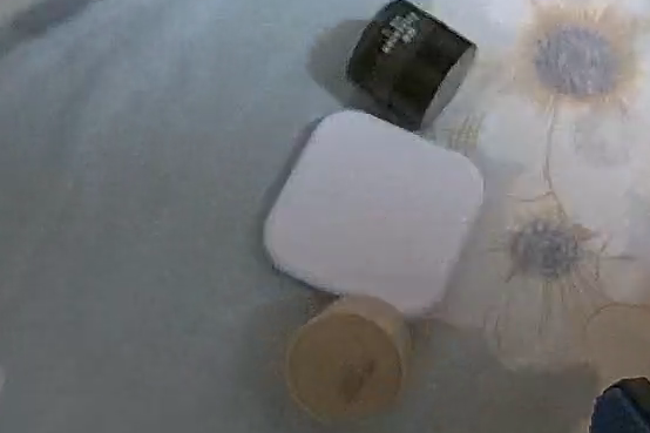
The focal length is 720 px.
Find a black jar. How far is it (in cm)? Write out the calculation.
Position in the image: (406, 59)
Opposite edges: (360, 35), (452, 96)
Size in pixels = sqrt((452 - 360)**2 + (96 - 35)**2) = 110 px
True size ~ 3.6 cm
Depth = focal length * true size / size in pixels = 720 * 3.6 / 110 = 23.6 cm
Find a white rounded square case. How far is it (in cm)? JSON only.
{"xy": [374, 215], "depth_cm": 23.8}
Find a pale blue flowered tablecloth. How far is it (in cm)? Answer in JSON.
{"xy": [80, 347], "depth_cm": 22.7}
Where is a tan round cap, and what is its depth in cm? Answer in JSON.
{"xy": [346, 360], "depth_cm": 20.2}
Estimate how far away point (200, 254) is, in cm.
23.7
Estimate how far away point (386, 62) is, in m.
0.229
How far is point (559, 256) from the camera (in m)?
0.232
